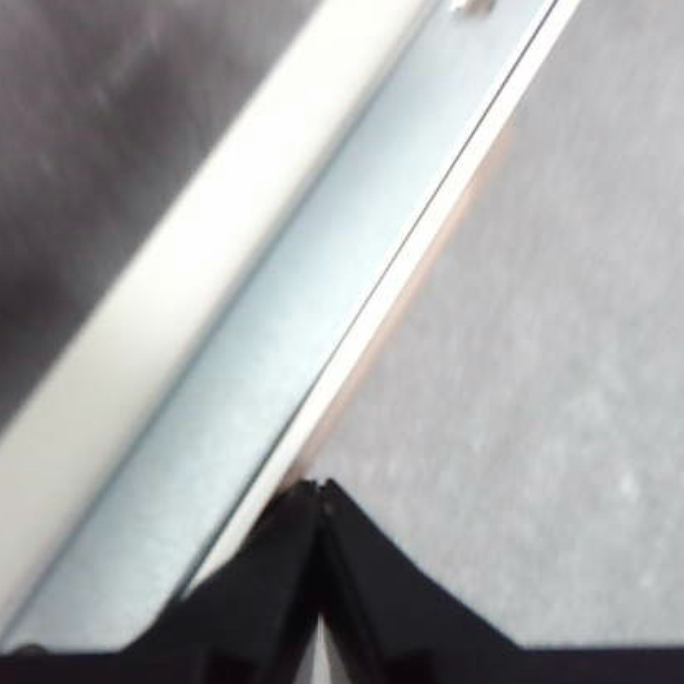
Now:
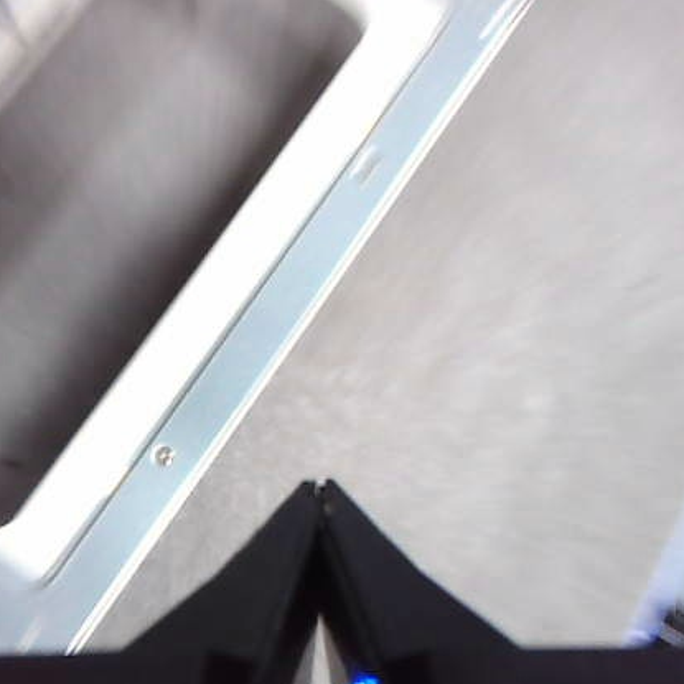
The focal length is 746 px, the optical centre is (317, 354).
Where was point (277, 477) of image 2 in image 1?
hidden
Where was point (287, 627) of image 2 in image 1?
on the gripper
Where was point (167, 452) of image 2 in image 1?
hidden
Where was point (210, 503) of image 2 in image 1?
hidden
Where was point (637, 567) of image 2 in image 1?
out of view
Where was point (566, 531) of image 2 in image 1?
out of view
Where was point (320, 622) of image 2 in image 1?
on the gripper
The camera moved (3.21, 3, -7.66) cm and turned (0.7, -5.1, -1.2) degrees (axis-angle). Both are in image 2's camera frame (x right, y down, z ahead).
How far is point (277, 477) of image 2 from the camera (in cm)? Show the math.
In image 1: hidden, so can't triangulate
Estimated depth ≈ 30.2 cm
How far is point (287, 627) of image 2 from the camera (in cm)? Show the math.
In image 1: it moves with the camera, so can't triangulate
Estimated depth ≈ 9.0 cm
